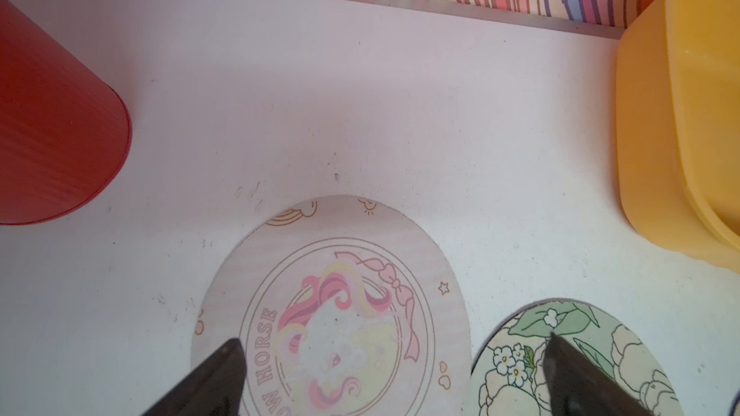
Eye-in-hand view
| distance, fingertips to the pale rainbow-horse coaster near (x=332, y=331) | 11.9 centimeters |
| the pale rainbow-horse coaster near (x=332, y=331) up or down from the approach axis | down |
